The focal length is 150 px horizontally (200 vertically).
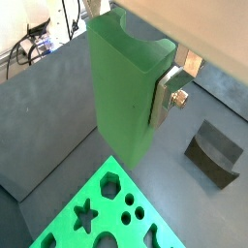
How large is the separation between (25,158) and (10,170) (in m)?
0.038

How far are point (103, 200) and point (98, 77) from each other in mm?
264

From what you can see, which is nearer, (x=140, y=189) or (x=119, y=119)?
(x=119, y=119)

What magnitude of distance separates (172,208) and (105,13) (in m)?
0.377

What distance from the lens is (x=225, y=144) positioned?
448 millimetres

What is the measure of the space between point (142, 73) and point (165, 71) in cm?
2.7

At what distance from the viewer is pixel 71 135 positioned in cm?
45.1

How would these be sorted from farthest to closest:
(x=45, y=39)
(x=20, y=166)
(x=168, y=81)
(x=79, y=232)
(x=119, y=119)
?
(x=45, y=39) → (x=20, y=166) → (x=79, y=232) → (x=119, y=119) → (x=168, y=81)

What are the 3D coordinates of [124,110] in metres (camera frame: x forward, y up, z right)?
(0.128, 0.009, 0.003)

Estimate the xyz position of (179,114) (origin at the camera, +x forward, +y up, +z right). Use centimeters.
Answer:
(52.5, 2.7, 20.3)

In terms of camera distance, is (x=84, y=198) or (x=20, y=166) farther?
(x=20, y=166)

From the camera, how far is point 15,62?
66.3cm

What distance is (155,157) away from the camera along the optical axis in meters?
0.451

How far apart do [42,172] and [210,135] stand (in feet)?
1.644

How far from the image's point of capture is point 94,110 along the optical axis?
0.489m

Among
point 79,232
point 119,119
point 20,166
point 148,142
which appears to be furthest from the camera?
point 20,166

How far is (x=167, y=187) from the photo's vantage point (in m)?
0.411

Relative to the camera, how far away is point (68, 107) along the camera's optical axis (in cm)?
44.2

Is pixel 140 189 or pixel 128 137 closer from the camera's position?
pixel 128 137

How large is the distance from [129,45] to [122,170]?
301 millimetres

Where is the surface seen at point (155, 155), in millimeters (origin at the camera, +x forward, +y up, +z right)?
(454, -68, 103)

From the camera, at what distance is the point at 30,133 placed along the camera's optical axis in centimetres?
38.5

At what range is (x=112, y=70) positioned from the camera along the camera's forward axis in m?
0.117
